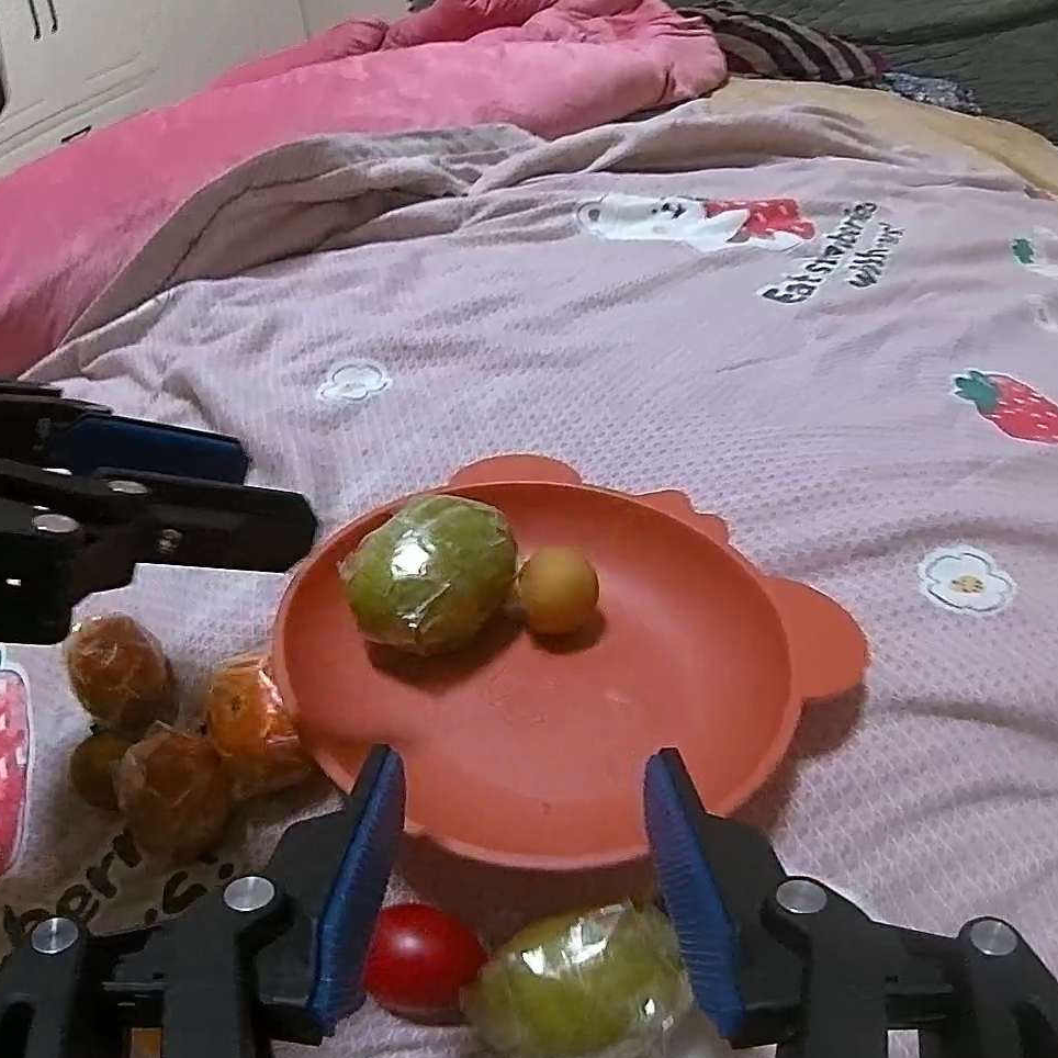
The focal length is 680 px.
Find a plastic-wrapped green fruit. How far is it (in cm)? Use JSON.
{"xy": [430, 572], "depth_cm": 19.1}
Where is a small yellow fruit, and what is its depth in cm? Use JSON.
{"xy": [560, 588], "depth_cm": 20.0}
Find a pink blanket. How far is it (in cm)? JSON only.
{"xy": [352, 97], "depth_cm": 46.1}
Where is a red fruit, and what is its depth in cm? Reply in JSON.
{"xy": [421, 960], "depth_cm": 14.3}
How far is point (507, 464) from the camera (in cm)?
25.2
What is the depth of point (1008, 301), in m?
0.33
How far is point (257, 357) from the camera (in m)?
0.32
